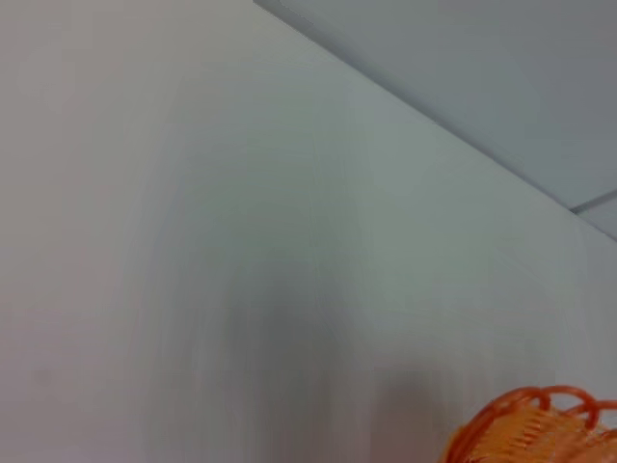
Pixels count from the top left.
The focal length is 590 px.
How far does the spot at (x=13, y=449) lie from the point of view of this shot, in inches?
6.5
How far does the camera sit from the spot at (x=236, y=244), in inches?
9.7
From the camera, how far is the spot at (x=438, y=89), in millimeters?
384
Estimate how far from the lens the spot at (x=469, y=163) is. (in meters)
0.414
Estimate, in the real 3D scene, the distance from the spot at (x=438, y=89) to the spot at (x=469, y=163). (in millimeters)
61
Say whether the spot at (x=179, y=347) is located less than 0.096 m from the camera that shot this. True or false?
false
